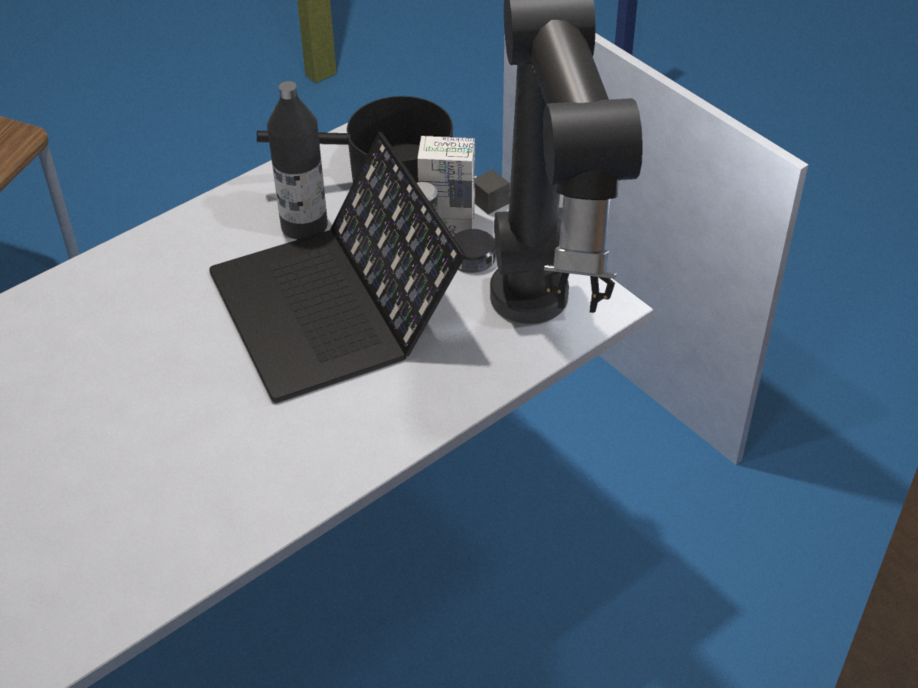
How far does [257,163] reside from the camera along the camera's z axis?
3780 mm

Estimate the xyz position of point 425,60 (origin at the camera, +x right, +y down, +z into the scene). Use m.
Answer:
(-0.101, -0.857, 4.113)

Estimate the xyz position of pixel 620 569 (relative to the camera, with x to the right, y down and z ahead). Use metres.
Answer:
(0.338, 0.472, 2.838)

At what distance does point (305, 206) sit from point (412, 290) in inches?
12.01

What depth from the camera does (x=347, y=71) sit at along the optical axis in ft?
13.380

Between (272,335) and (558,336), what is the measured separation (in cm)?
48.8

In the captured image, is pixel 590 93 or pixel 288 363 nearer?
pixel 590 93

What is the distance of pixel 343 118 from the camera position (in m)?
3.917

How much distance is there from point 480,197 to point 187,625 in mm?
1052

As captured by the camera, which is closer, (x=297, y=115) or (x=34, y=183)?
(x=297, y=115)

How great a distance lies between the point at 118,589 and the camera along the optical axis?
198.5 centimetres

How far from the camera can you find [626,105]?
1753mm

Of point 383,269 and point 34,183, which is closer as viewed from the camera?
point 383,269

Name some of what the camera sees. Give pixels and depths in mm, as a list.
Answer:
- box [450, 178]: 2417 mm
- block [491, 192]: 2518 mm

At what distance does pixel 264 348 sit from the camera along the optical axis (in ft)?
7.552

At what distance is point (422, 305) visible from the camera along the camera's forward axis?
7.403 ft

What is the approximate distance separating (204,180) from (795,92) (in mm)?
1726

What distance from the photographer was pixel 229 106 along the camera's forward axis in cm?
396.2
